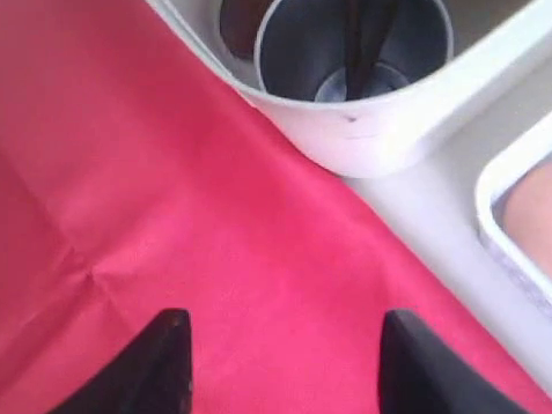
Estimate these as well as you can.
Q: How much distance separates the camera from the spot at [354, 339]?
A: 27.5 cm
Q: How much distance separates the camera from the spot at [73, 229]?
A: 32.0 cm
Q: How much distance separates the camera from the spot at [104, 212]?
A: 31.6 cm
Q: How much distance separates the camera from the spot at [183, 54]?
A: 31.4 cm
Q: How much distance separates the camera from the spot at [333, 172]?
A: 28.8 cm
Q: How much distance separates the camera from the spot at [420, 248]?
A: 28.3 cm
